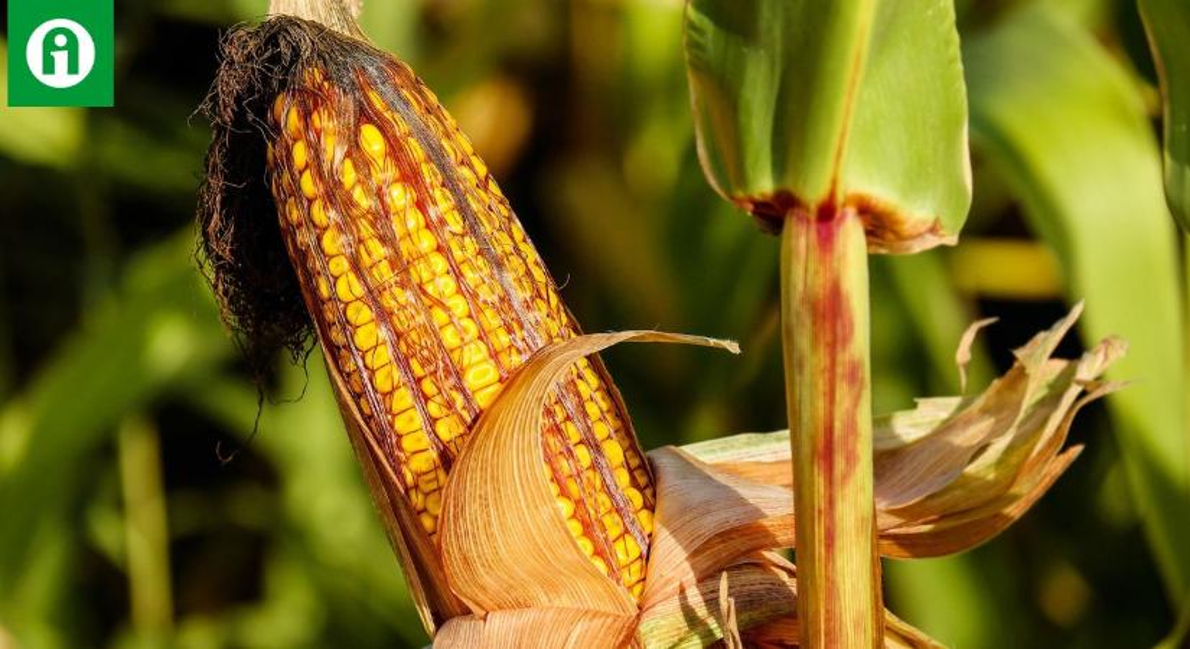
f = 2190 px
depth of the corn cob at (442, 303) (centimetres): 58.1
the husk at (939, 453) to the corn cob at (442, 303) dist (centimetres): 15.0
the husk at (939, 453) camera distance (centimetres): 62.2
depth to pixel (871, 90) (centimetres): 51.9
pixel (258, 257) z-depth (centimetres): 63.1
